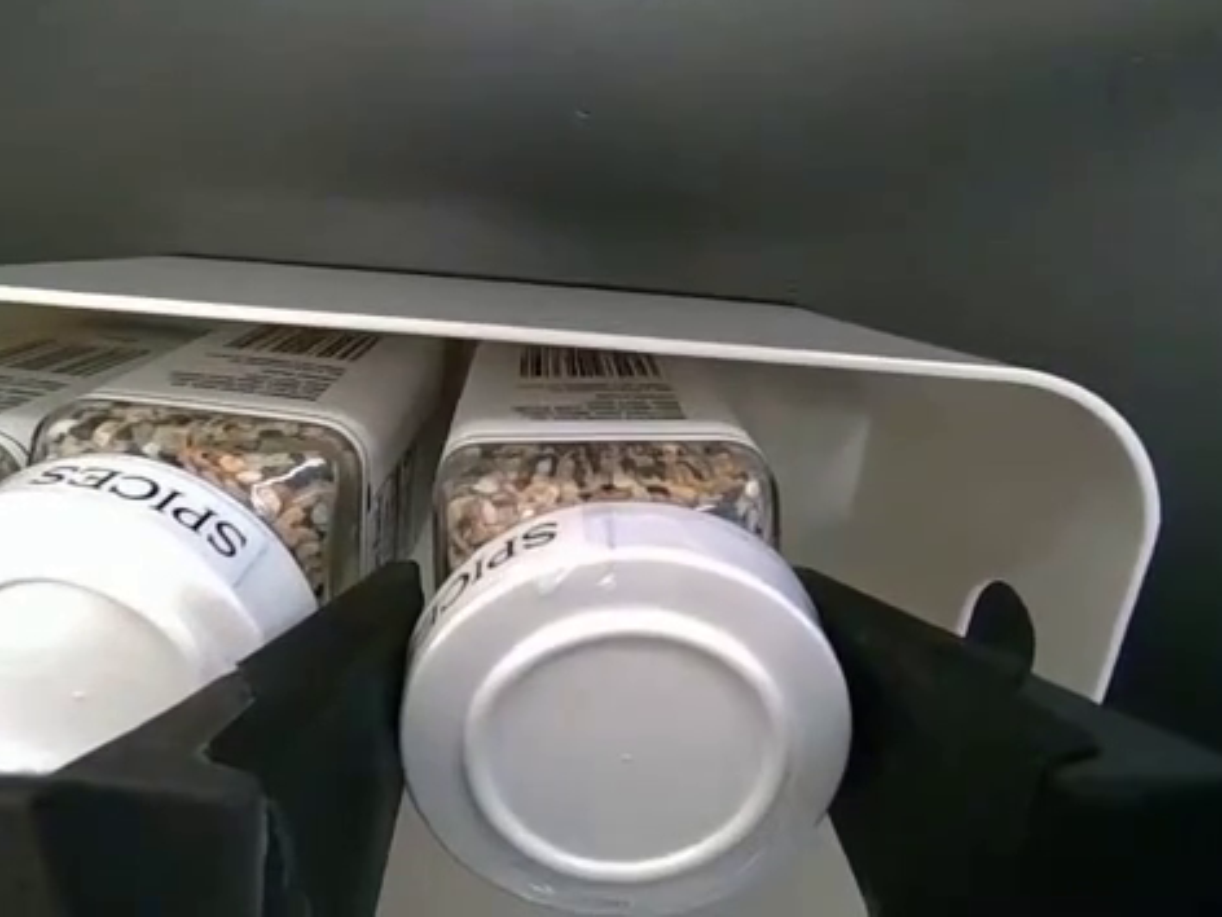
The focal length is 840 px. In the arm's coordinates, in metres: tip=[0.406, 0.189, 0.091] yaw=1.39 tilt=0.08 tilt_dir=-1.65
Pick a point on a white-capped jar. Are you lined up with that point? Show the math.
White-capped jar: pixel (622, 724)
Going straight down, the gripper lands at: (605, 602)
Offset right in the image: about 0.001 m
Offset up in the image: about 0.005 m, ignoring height (the point only appears below the landing spot because of the viewpoint)
Image right, in the arm's axes = (cos(yaw), sin(yaw)) = (cos(1.39), sin(1.39)) = (0.180, 0.984)
Image up, in the arm's axes = (-sin(yaw), cos(yaw)) = (-0.984, 0.180)
Move = offset right * image right + offset up * image up = 0.001 * (0.180, 0.984) + 0.005 * (-0.984, 0.180) = (-0.005, 0.002) m
Target = tip + move = (0.406, 0.189) + (-0.005, 0.002) = (0.401, 0.191) m
Length of the move = sqrt((-0.005)^2 + 0.002^2) = 0.005 m
Lined up (within 0.02 m)? 0.005 < 0.02, so yes
